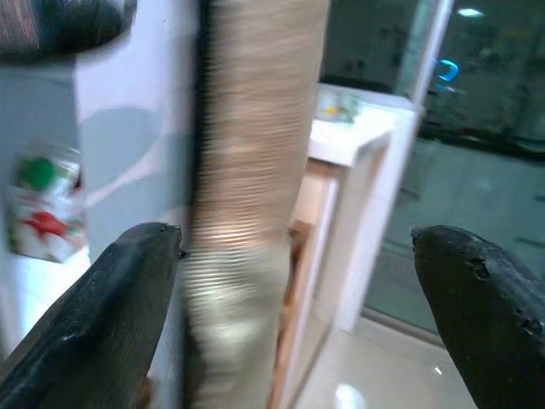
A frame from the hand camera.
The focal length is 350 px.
Pick the nearer of pixel (85, 292) and pixel (338, 391).
Pixel (85, 292), it seems.

What's the depth to pixel (427, 233)?
About 9.1cm from the camera.

Does pixel (453, 338) appear closer to the camera than pixel (433, 50) in this picture? (Y/N)
Y

how far away is pixel (513, 327) from the camera in this shot
Depth: 6.3cm.

What's the depth to pixel (493, 291)?
About 6.7cm from the camera.

What's the spatial distance between pixel (427, 233) and pixel (85, 292)?
I get 8.1cm.

Pixel (493, 291) is how far from pixel (338, 391)?
Approximately 107.0cm.

